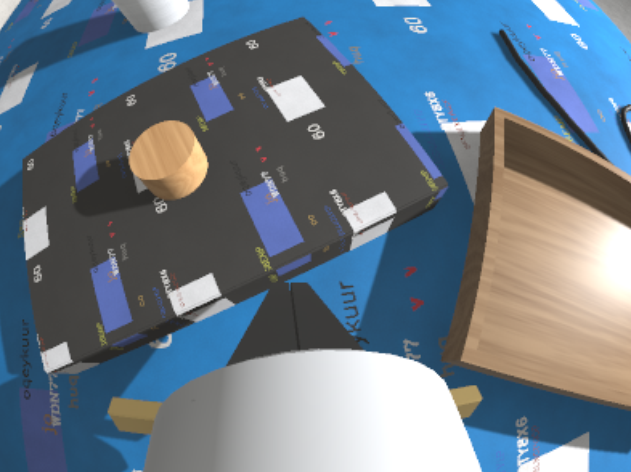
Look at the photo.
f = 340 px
[request] How far is the tray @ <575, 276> laterally from where the fingertips are? No need to be exact.
[reply] 168 millimetres to the right
[request] Left or right of the claw is the cylinder?
[reply] left
[request] Estimate the vertical offset, in the gripper frame, from the end-effector axis to the book. No need to be exact.
[reply] 19 millimetres up
[request] What distance lies between point <551, 188> and the tips of the gripper? No need to be exact.
[reply] 176 millimetres
[request] The distance from the gripper fingertips to point <390, 142> is what? No need to be exact.
[reply] 88 millimetres
[request] How should I move — left/right, up/down — so the gripper aims at point <429, 170>? No need to be exact.
[reply] 69 millimetres to the right, 38 millimetres up
